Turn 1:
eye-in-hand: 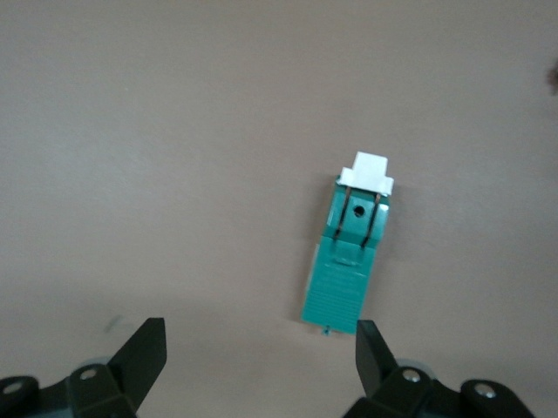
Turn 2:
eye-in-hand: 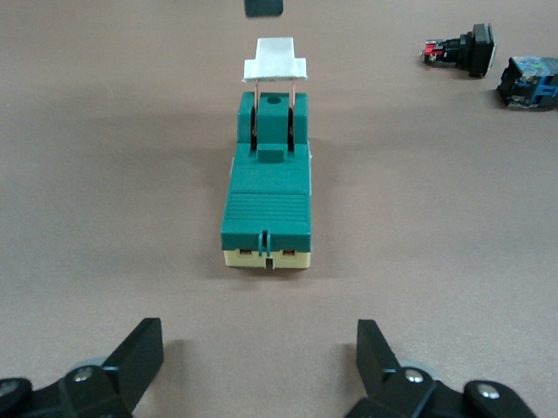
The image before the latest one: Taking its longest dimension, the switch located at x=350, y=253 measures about 14 centimetres.
